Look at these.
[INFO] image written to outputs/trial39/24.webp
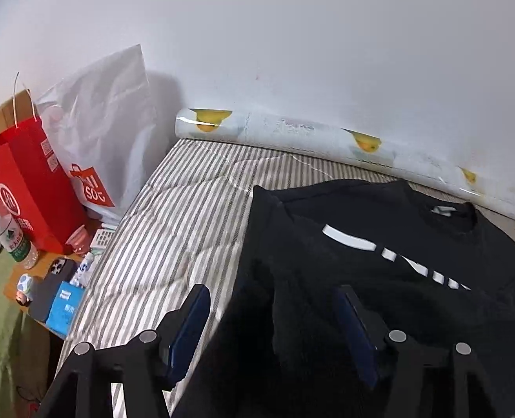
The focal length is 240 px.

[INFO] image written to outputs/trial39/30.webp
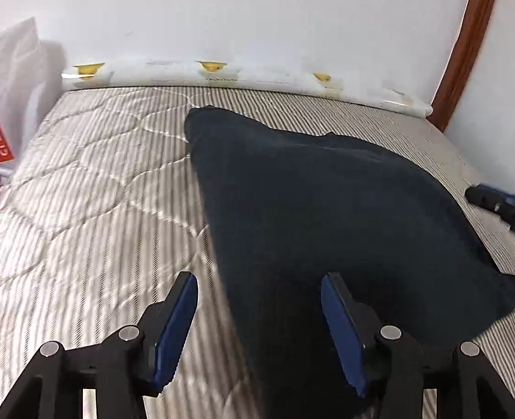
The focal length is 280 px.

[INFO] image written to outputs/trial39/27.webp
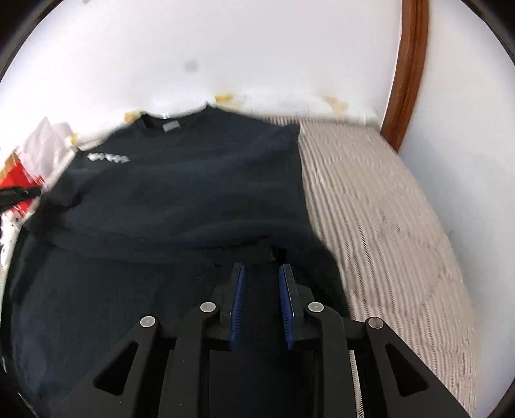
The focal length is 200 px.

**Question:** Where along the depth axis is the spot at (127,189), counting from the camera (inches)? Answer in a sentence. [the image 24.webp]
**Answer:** The spot at (127,189) appears at a camera distance of 14.7 inches.

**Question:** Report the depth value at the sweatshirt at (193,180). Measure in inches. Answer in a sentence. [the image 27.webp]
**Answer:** The camera sees the sweatshirt at (193,180) at a depth of 8.8 inches.

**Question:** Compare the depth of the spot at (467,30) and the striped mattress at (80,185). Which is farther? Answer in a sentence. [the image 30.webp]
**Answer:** In terms of distance to the camera, between the spot at (467,30) and the striped mattress at (80,185) the larger belongs to the spot at (467,30).

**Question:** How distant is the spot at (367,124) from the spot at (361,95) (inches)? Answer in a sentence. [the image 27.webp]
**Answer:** The vector from the spot at (361,95) to the spot at (367,124) has a length of 3.6 inches.

